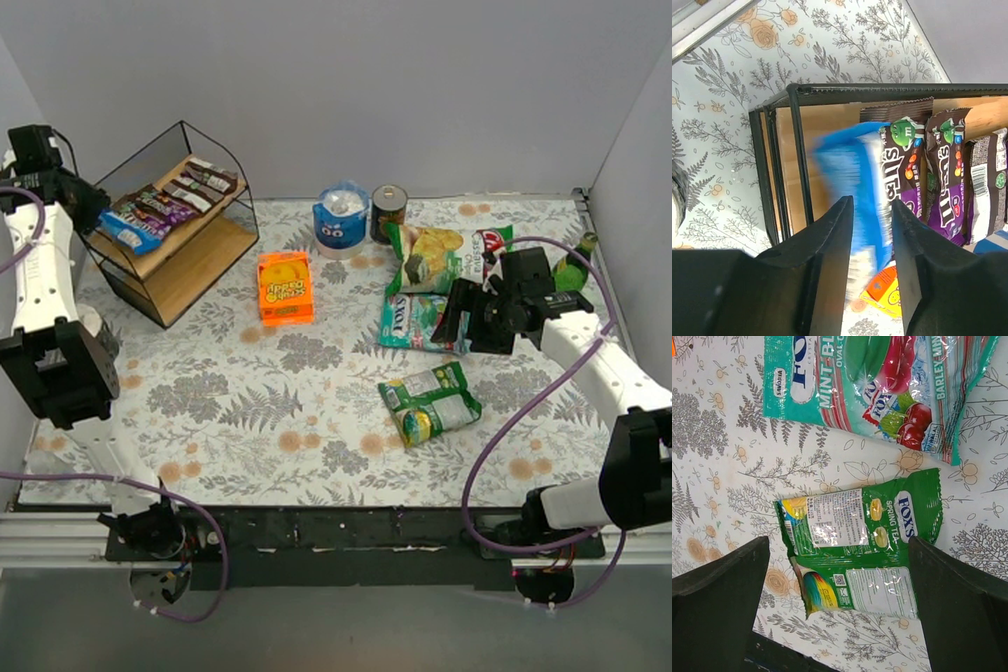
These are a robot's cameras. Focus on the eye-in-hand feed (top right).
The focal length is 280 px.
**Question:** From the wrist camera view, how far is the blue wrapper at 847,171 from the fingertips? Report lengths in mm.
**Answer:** 39

